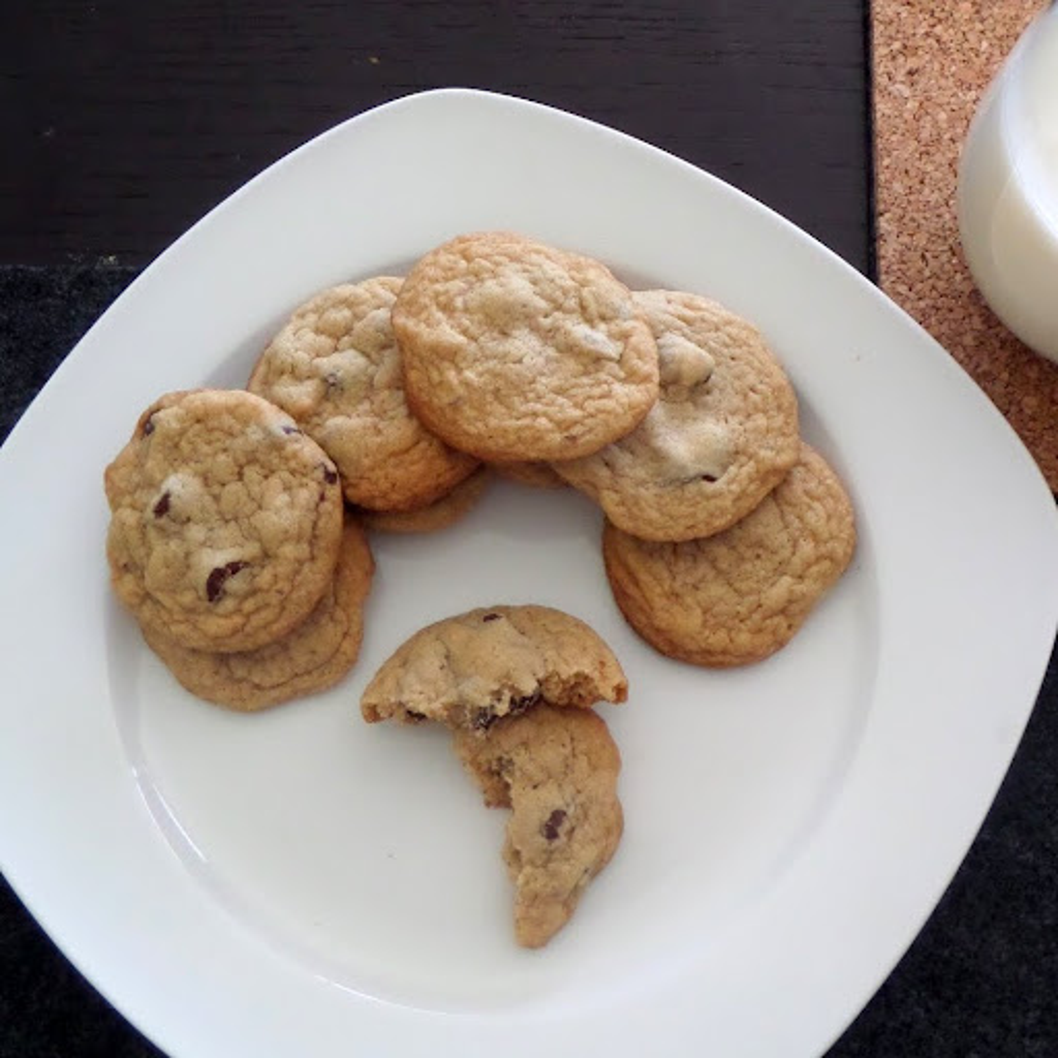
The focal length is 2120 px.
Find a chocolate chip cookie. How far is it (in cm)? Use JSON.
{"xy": [222, 521], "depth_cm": 53.8}
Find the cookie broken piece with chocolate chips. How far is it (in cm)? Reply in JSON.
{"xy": [494, 668], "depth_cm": 54.0}
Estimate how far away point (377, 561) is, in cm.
56.9
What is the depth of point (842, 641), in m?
0.565
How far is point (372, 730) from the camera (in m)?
0.565
